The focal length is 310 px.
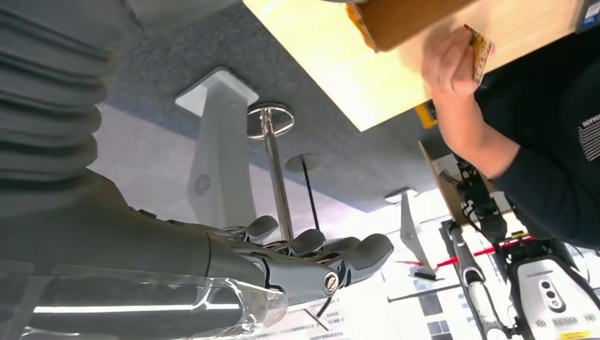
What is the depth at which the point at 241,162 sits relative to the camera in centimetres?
140.9

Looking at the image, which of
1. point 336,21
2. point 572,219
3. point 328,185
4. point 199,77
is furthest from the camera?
point 328,185

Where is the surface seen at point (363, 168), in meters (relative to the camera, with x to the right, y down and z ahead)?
(0.584, -0.051, 2.806)

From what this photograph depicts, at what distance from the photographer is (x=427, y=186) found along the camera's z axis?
144.06 inches

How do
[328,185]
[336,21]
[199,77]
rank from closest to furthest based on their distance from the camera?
[336,21] → [199,77] → [328,185]

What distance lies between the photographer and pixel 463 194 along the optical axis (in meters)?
1.83

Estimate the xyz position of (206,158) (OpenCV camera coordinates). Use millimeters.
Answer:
(-408, -67, 1332)

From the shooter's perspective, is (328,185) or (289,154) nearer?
(289,154)

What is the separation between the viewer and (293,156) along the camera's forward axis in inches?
92.36

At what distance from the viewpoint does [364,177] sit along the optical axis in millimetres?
3024

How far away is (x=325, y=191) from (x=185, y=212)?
1386mm

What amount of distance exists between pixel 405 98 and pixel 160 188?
2245 mm

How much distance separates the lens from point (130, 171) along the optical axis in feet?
6.90

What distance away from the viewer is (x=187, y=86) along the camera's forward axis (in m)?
1.49

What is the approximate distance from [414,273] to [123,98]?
3.10 m

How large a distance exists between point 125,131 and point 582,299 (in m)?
2.38

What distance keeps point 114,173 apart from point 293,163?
4.197 ft

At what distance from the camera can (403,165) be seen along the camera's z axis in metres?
2.94

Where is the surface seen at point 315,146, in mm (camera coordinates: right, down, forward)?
(121, -200, 2290)

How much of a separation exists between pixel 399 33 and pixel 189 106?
1488mm

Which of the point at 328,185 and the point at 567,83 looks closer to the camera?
the point at 567,83

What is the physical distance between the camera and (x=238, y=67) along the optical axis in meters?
1.45
